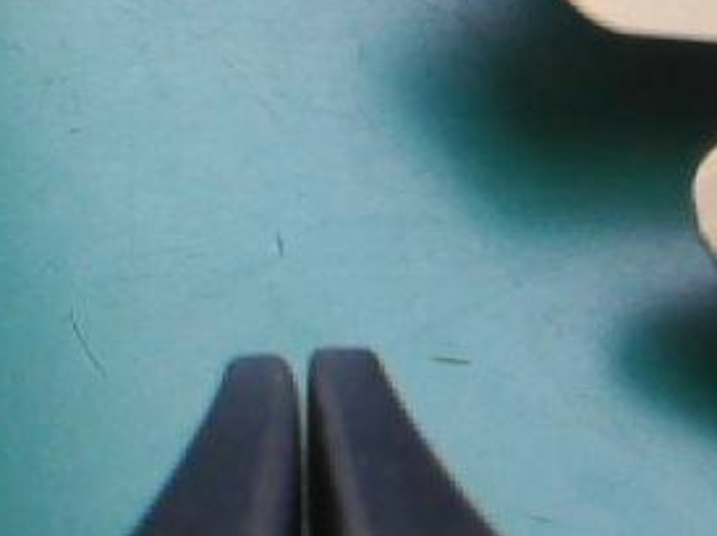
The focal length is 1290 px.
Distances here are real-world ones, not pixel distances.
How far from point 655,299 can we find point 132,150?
0.139 metres

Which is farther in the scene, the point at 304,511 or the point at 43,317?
the point at 43,317

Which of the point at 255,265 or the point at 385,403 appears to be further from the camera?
the point at 255,265

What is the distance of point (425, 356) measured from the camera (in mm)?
313

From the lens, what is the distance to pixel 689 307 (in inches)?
12.87

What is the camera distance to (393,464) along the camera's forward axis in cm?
9.6

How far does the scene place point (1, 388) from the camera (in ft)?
0.982

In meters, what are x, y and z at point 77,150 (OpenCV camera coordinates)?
(-0.074, -0.031, 0.337)

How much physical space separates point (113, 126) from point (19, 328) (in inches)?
2.52

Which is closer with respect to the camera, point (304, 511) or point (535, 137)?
point (304, 511)

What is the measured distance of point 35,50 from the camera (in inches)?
13.96

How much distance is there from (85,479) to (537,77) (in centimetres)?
16.7

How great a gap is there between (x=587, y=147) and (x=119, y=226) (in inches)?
4.99

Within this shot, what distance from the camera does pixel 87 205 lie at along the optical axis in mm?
328

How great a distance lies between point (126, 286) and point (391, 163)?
78 millimetres

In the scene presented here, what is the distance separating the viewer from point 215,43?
0.362m

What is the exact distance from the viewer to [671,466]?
0.304 meters

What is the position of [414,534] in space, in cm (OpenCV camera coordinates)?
(0.4, 1.7, 8.7)

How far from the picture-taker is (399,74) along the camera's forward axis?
360 mm

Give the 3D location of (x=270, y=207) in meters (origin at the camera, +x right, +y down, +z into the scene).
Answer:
(-0.023, -0.015, 0.332)

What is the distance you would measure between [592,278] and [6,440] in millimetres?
146
